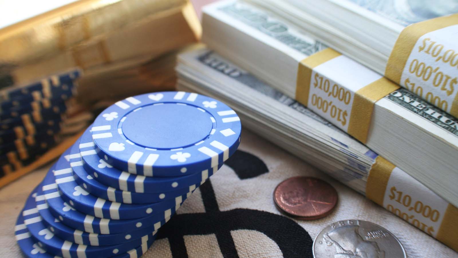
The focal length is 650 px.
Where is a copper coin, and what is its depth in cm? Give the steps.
Pixel: (305, 197)
Edges: (273, 194), (336, 201)
Size in pixels = √((336 − 273)² + (201 − 194)²) = 63 px
Actual size ≈ 1.9 cm
Depth = focal length × actual size ÷ size in pixels = 650 × 1.9 ÷ 63 = 19.6 cm
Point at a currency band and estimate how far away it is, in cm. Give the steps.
Pixel: (341, 90)
Edges: (298, 64), (373, 109)
Size in pixels = √((373 − 298)² + (109 − 64)²) = 87 px
Actual size ≈ 2.6 cm
Depth = focal length × actual size ÷ size in pixels = 650 × 2.6 ÷ 87 = 19.4 cm
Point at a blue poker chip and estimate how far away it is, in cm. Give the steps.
Pixel: (167, 134)
Edges: (92, 137), (239, 131)
Size in pixels = √((239 − 92)² + (137 − 131)²) = 147 px
Actual size ≈ 4.1 cm
Depth = focal length × actual size ÷ size in pixels = 650 × 4.1 ÷ 147 = 18.1 cm
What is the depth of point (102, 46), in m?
0.235
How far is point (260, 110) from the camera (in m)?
0.212
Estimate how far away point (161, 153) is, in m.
0.172
